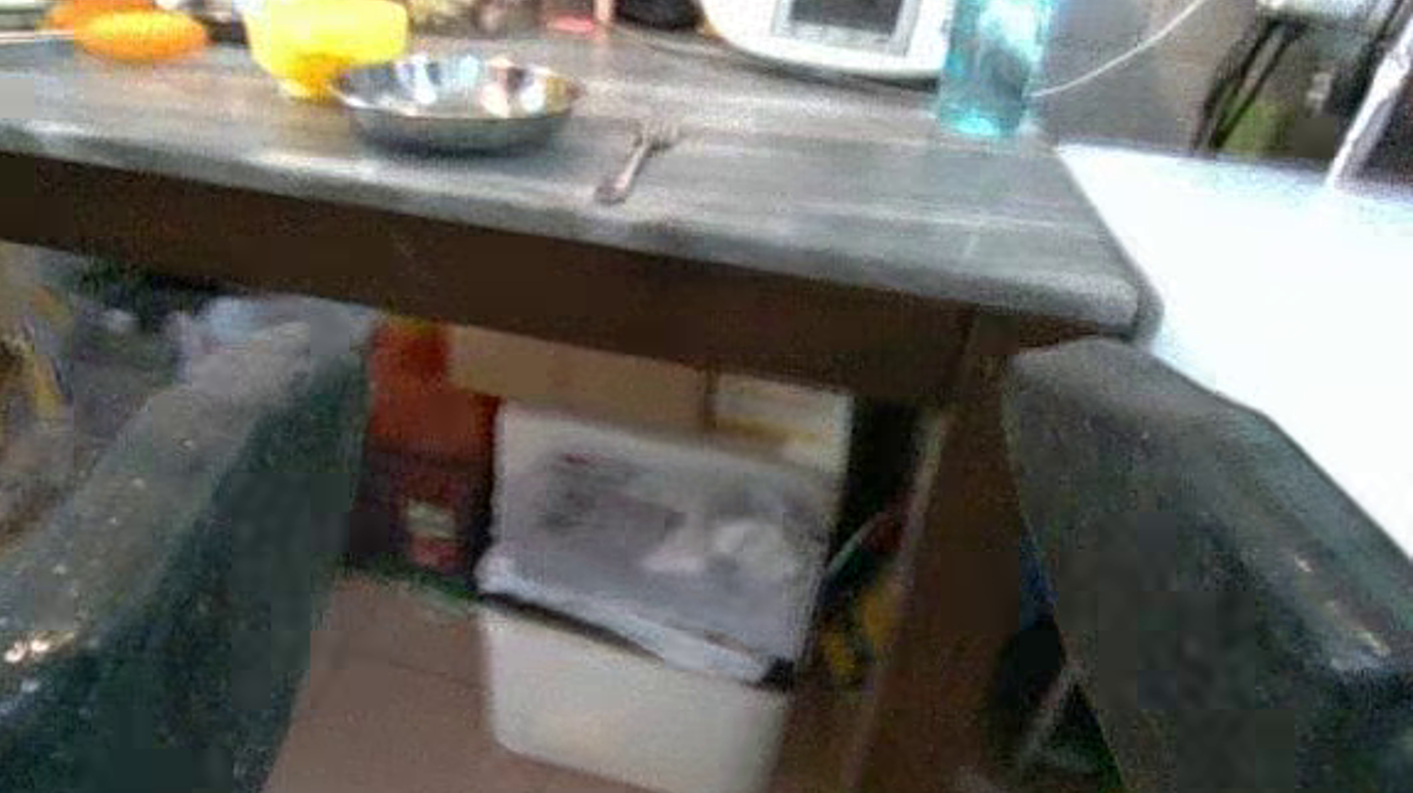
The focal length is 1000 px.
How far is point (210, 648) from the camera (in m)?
0.067
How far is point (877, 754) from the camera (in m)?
0.651
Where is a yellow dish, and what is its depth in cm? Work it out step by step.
Position in the image: (311, 35)
Edge pixels: (249, 44), (404, 44)
Size in the image = 404 - 249 = 155 px
Actual size ≈ 9.8 cm
Depth = focal length · actual size / size in the image = 1000 · 9.8 / 155 = 63.2 cm
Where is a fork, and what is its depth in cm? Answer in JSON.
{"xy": [656, 134], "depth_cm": 62.1}
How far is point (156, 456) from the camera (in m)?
0.070
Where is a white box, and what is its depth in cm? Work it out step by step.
Position in the image: (579, 700)
Edge pixels: (486, 671), (773, 761)
Size in the image = √((773 - 486)² + (761 - 671)²) = 301 px
Actual size ≈ 29.9 cm
Depth = focal length · actual size / size in the image = 1000 · 29.9 / 301 = 99.3 cm
